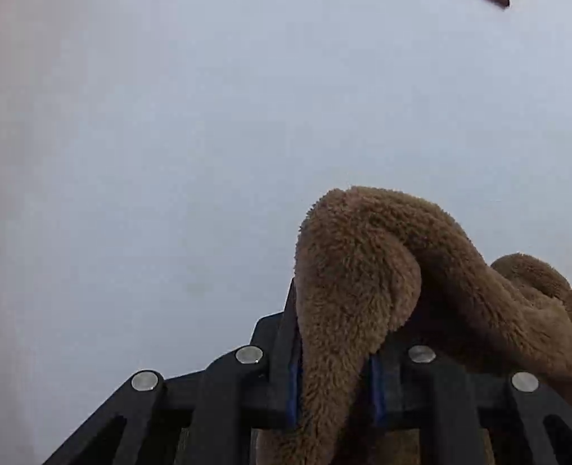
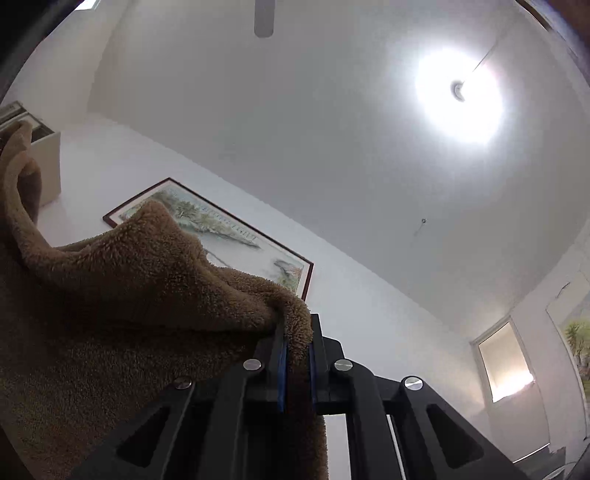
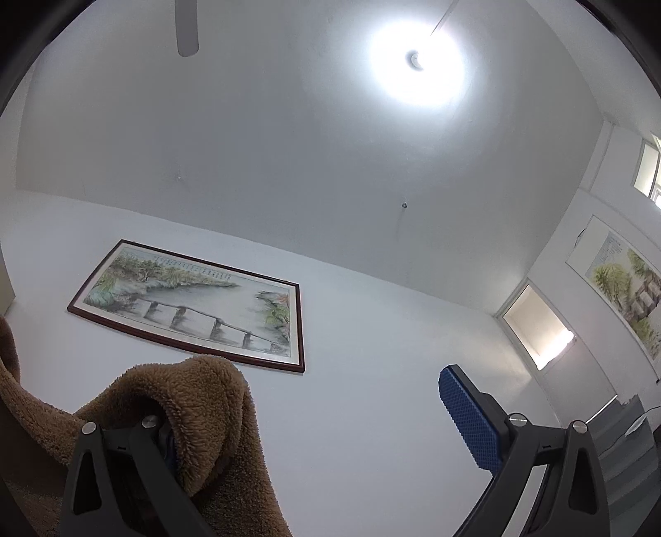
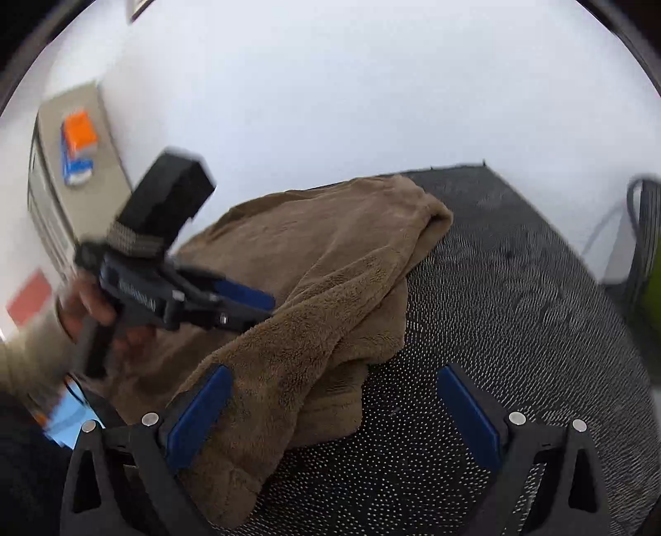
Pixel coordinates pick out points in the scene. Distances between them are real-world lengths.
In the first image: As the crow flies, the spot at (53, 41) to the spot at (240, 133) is four hundred eighty-three millimetres.
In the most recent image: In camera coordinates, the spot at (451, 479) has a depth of one hundred millimetres.
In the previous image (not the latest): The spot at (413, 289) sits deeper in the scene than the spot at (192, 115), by one thousand one hundred twenty-three millimetres.
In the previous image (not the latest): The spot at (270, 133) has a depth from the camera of one thousand three hundred ninety-three millimetres.
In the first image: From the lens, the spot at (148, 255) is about six hundred thirty-five millimetres away.
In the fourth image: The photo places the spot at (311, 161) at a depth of six hundred forty millimetres.
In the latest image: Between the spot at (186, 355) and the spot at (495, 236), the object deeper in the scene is the spot at (495, 236).
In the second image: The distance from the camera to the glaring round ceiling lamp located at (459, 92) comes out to one thousand eighty-five millimetres.
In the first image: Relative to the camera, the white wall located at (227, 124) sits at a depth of six hundred ten millimetres.
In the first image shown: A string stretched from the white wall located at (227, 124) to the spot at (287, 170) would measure one hundred forty-one millimetres.
